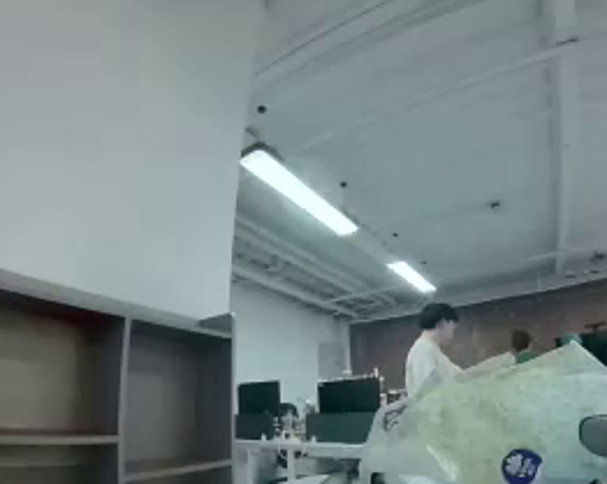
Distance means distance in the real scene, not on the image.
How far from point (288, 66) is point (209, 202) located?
4.890 feet

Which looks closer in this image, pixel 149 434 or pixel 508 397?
pixel 508 397

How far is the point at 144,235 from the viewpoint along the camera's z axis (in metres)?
0.903

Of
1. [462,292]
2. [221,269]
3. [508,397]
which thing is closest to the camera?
[508,397]

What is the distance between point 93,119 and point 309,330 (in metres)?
4.940

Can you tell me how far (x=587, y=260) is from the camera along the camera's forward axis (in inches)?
163.88

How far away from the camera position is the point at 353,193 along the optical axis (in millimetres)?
3506

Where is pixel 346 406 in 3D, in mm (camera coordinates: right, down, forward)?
(376, 1556, 3050)

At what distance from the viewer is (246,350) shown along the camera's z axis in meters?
4.798

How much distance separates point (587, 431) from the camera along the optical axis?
0.486 feet

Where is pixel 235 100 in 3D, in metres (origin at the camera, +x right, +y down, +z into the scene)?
(-0.275, -0.558, 1.384)

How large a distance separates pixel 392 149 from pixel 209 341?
2.490 metres

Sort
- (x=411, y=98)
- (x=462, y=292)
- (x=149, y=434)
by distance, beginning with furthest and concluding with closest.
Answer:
(x=462, y=292), (x=411, y=98), (x=149, y=434)

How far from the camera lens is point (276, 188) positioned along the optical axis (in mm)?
2554

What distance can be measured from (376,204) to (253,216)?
1.324m

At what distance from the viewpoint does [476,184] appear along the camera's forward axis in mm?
3227

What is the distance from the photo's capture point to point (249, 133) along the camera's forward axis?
2.779 metres

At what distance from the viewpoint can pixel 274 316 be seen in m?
5.266

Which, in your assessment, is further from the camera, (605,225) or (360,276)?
(360,276)

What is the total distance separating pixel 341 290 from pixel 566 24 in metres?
4.332

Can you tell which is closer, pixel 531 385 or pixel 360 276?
pixel 531 385

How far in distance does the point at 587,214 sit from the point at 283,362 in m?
4.627

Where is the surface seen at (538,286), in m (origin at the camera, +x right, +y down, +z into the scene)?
(3.520, 0.570, 4.491)
